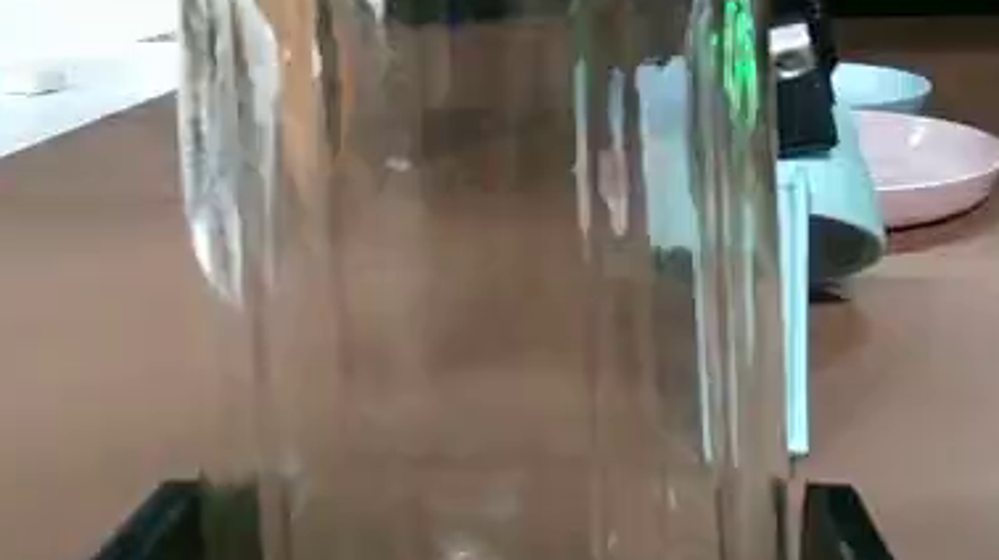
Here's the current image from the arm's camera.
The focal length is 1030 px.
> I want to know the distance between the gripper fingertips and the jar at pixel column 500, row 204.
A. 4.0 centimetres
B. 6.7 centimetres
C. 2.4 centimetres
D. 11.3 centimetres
B. 6.7 centimetres
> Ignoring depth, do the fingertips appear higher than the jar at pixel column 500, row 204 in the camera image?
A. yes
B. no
B. no
